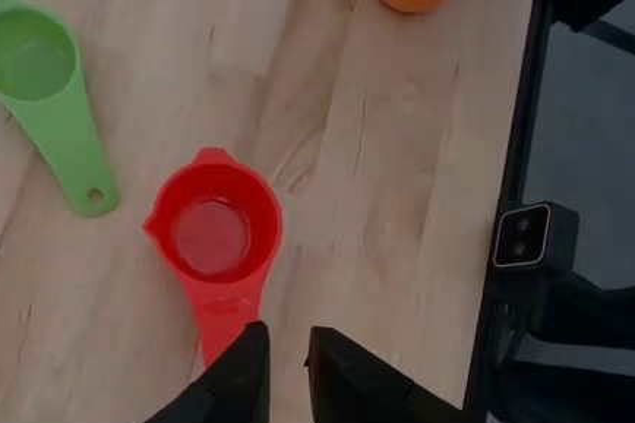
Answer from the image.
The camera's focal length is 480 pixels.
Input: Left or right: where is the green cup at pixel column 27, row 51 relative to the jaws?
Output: left
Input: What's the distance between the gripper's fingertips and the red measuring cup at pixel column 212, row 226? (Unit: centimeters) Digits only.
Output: 21.6
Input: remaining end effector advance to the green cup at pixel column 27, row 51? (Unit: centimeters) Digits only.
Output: 23.4
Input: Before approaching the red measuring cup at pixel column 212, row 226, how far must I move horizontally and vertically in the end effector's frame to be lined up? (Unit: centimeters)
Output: left: 3.8, then down: 2.6
